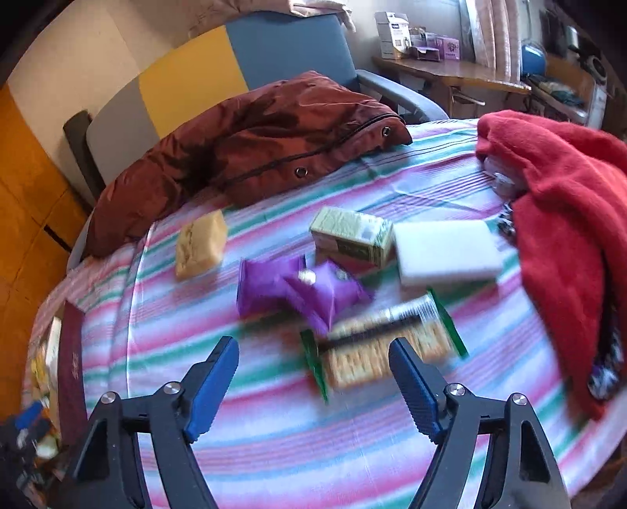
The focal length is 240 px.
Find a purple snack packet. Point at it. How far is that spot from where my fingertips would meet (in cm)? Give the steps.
Where the fingertips would meet: pixel (314, 340), depth ≈ 12.9 cm
Purple snack packet: pixel (262, 285), depth ≈ 19.5 cm
Ahead = object depth - fingertip depth = 19.5 - 12.9 = 6.6 cm
Right of the fingertips ≈ -4.2 cm
Down from the fingertips ≈ -2.7 cm
Distance = √(ahead² + right² + down²) = √(6.6² + (-4.2)² + (-2.7)²) = 8.3 cm
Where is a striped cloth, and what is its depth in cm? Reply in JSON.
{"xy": [275, 448], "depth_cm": 14.4}
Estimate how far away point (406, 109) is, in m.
0.445
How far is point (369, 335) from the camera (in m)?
0.160
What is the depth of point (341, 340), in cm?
16.4
